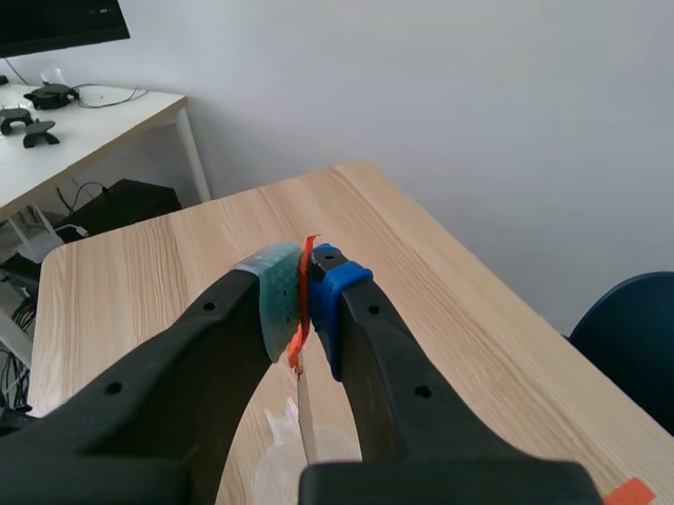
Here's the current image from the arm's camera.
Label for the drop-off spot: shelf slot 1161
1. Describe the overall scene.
A black two-fingered gripper with teal and blue coverings on its tips is pinching a piece of orange material above a light wood tabletop. Behind it are a plain pale wall and a white desk with a black screen and small dark devices. Part of a dark rounded object, possibly a chair back, shows at the right edge.
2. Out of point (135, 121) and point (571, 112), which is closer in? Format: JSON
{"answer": "point (571, 112)"}
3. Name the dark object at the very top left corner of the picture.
A black screen or monitor.
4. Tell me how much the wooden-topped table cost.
I can't tell from the photo what the table cost.
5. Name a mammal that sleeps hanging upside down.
Many bats sleep hanging upside down.
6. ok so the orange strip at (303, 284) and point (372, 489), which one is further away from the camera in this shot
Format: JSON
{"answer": "orange strip at (303, 284)"}
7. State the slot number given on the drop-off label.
The drop-off label gives slot number 1161.
